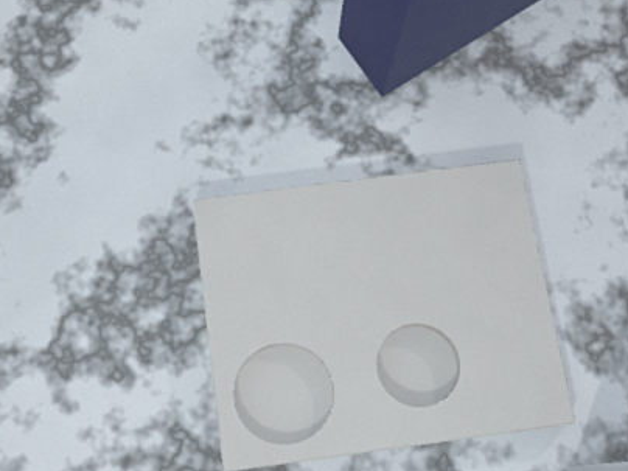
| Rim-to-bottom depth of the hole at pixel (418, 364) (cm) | 0.5 |
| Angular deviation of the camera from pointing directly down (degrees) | 16 |
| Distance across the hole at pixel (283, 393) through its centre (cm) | 3.3 |
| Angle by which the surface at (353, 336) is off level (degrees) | 0 |
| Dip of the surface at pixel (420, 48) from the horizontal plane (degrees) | 90 |
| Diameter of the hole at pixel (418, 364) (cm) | 2.8 |
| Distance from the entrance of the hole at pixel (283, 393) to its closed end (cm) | 0.4 |
